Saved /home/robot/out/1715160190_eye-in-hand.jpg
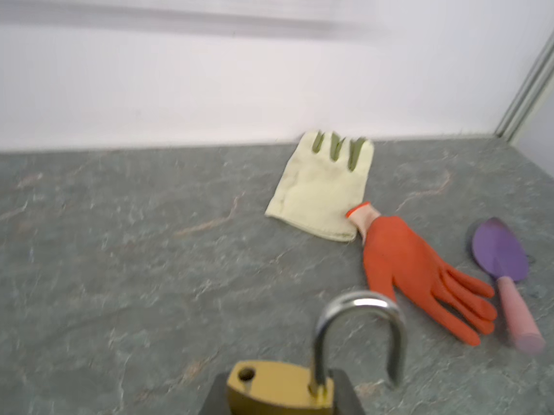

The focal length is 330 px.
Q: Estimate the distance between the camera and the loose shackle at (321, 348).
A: 7.5 centimetres
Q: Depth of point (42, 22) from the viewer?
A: 44.2 centimetres
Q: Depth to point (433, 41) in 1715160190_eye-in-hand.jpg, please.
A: 59.9 centimetres
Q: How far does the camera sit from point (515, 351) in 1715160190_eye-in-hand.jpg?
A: 36.0 centimetres
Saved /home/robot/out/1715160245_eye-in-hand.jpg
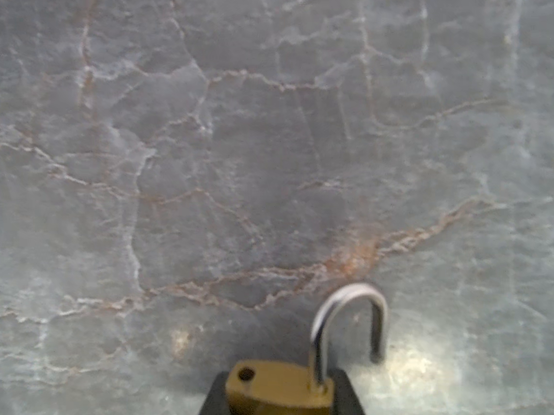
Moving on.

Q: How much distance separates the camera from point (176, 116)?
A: 8.7 centimetres
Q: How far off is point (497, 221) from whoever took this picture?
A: 8.7 centimetres
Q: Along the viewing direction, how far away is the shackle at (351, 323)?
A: 9.5 centimetres
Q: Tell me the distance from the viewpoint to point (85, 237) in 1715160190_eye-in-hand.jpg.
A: 40.2 centimetres
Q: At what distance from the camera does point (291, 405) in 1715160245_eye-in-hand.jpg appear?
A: 7.7 centimetres
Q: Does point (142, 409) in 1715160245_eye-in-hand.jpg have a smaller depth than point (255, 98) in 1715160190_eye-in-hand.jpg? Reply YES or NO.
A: YES
